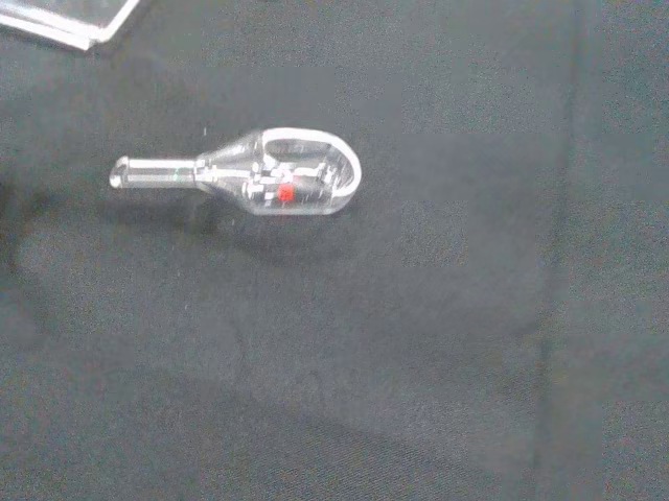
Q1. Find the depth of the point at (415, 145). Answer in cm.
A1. Approximately 32.9 cm

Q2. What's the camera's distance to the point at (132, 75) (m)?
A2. Approximately 0.326 m

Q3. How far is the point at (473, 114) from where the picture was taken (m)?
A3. Approximately 0.347 m

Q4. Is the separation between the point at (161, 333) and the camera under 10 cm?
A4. No

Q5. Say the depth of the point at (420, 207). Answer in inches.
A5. Approximately 12.2 in

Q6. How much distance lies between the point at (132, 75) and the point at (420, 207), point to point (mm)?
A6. Approximately 160 mm

